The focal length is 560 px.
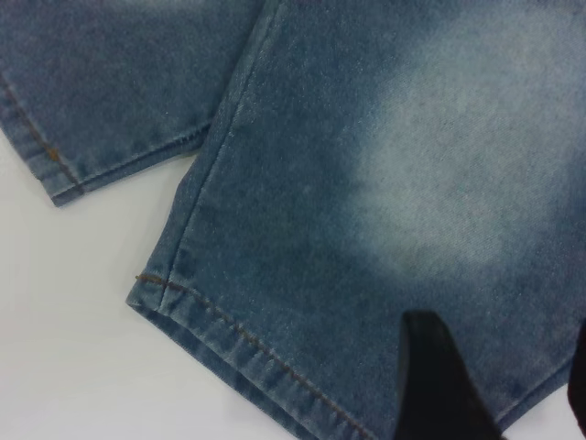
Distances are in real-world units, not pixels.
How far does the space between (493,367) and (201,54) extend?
213mm

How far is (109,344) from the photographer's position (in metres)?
0.29

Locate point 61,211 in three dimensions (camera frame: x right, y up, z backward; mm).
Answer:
(-123, 8, -291)

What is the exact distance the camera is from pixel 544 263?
27.5 centimetres

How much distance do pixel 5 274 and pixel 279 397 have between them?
15.3 cm

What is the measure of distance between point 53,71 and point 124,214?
8.2cm

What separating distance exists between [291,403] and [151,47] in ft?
0.64

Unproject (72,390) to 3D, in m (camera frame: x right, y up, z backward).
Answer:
(-0.114, -0.083, -0.285)

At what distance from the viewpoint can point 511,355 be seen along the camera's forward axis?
27.5cm

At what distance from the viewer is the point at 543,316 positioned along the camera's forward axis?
0.28 meters

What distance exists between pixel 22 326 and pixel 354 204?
0.18 m

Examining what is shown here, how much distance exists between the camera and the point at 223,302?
0.924ft

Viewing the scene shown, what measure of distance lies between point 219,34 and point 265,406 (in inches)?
7.50

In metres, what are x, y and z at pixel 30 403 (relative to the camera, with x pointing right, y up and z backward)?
(-0.136, -0.089, -0.285)

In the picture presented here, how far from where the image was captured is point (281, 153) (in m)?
0.28

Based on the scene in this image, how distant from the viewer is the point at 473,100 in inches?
11.04

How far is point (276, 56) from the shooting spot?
0.28 meters

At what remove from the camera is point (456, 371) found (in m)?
0.10
